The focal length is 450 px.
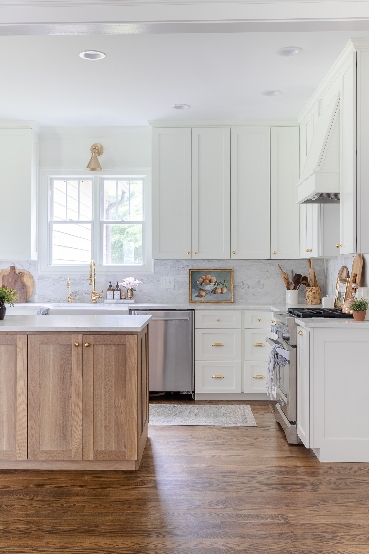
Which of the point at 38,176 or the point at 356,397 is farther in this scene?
the point at 38,176

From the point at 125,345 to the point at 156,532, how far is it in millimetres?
1026

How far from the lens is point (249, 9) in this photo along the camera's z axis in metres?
2.44

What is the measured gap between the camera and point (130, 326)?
8.83 ft

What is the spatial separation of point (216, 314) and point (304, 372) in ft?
4.89

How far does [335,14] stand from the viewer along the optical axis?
7.94 ft

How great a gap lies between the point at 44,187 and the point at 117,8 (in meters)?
3.00

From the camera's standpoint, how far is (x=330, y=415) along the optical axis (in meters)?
2.95

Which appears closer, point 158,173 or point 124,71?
point 124,71

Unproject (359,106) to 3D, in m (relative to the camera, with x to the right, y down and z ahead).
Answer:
(1.17, -1.14, 3.00)

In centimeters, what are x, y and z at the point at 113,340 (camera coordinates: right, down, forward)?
(-43, 39, 272)

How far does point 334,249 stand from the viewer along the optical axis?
12.8 feet

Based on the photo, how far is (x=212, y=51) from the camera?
318 cm

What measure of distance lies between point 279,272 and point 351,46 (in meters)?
2.48

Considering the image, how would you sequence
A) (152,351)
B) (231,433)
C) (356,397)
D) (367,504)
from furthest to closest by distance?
1. (152,351)
2. (231,433)
3. (356,397)
4. (367,504)

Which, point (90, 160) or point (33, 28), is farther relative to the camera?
point (90, 160)

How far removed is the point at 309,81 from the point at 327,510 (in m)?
3.17

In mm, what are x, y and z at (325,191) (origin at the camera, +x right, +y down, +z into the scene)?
(1017, -616, 3234)

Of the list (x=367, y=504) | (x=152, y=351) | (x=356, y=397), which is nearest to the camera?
(x=367, y=504)

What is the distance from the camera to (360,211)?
2985 mm

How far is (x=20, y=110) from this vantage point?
449 centimetres

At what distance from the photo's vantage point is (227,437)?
3426 millimetres

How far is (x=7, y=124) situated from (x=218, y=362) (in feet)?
11.1
